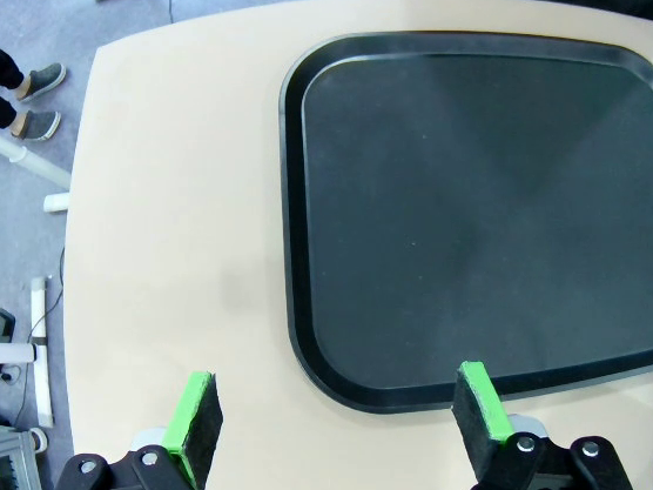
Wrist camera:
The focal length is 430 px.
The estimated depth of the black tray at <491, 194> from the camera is 27.3 cm.
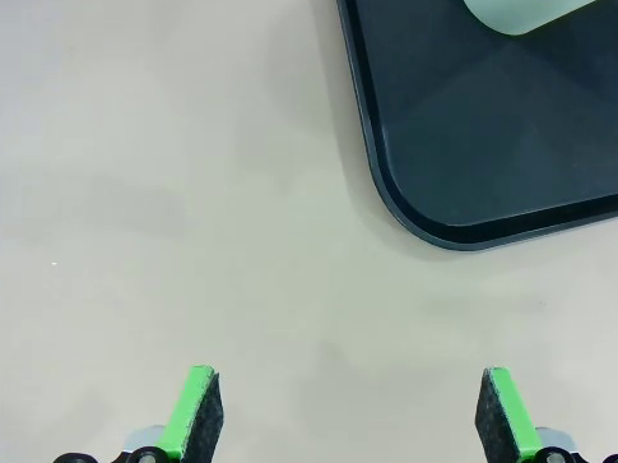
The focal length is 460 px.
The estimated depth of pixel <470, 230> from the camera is 26.8 cm.
